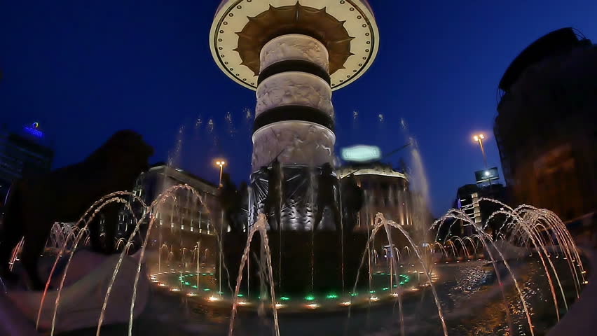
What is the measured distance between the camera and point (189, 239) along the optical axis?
182 ft

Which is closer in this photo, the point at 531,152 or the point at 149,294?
the point at 149,294

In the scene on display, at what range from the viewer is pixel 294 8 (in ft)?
44.5

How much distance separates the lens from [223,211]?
9945mm

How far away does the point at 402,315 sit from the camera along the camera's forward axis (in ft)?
19.6

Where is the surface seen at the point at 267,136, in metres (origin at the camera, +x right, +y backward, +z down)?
(-1.22, -13.05, -1.22)

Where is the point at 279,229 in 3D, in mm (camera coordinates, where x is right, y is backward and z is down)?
(-508, -9156, 1696)

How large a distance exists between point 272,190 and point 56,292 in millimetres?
6061

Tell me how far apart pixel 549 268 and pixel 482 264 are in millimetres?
4087

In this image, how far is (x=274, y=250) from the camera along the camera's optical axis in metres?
8.84

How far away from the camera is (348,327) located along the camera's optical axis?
5.37 meters

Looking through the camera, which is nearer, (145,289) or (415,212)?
(145,289)

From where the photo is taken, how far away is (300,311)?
21.5 feet

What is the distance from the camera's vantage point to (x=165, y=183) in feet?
184

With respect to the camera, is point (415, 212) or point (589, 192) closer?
point (589, 192)

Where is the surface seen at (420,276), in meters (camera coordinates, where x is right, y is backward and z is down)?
(4.07, -11.20, 3.65)

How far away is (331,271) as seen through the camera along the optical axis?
8.88 metres

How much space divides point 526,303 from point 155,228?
43717 mm

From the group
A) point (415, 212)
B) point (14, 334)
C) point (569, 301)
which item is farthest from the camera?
point (415, 212)

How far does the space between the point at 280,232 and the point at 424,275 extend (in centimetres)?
587

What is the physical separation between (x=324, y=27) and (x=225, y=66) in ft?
18.3

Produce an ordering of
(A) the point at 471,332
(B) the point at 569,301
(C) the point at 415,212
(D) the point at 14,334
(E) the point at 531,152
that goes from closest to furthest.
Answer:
(D) the point at 14,334, (A) the point at 471,332, (B) the point at 569,301, (E) the point at 531,152, (C) the point at 415,212

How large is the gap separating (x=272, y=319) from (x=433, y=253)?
1498 centimetres
